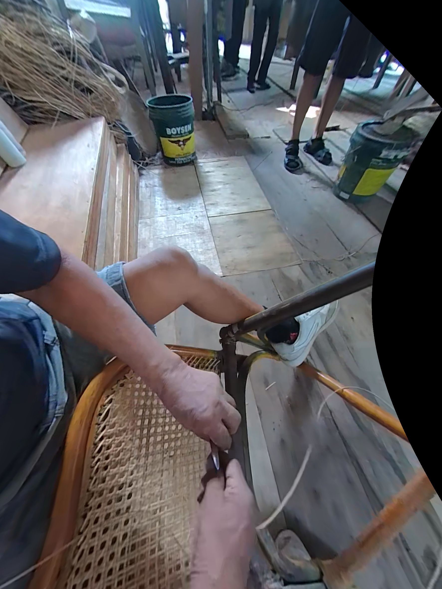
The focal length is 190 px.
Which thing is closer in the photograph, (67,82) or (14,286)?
(14,286)

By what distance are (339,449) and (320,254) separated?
798 mm

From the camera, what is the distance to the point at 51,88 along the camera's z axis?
0.943 meters

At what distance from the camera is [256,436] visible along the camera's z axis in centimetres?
57.1

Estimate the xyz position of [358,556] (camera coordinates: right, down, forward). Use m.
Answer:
(0.250, 0.477, 0.350)

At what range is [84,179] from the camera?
0.768 m

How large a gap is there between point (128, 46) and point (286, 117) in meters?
1.568

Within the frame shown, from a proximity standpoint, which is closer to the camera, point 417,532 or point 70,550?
point 70,550

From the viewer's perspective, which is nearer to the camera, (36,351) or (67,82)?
(36,351)

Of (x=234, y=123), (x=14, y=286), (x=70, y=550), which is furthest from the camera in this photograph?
(x=234, y=123)

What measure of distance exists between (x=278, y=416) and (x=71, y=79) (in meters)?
1.774

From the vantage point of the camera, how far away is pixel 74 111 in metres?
1.004

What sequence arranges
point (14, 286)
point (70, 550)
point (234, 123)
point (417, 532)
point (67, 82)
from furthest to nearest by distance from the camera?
1. point (234, 123)
2. point (67, 82)
3. point (417, 532)
4. point (70, 550)
5. point (14, 286)

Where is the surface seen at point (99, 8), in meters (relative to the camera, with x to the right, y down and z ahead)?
(-0.966, -2.273, 1.533)

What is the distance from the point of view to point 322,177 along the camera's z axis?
1390mm

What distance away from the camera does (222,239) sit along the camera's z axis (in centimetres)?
103.6

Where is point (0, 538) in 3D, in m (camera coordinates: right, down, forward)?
(-0.251, 0.278, 0.219)

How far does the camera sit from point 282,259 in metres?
0.986

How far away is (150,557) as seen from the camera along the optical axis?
26.6cm

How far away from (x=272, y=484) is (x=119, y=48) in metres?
2.940

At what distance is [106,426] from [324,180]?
1.722 metres

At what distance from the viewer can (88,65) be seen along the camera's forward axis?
104.4 cm

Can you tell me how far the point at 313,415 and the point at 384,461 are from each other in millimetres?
213
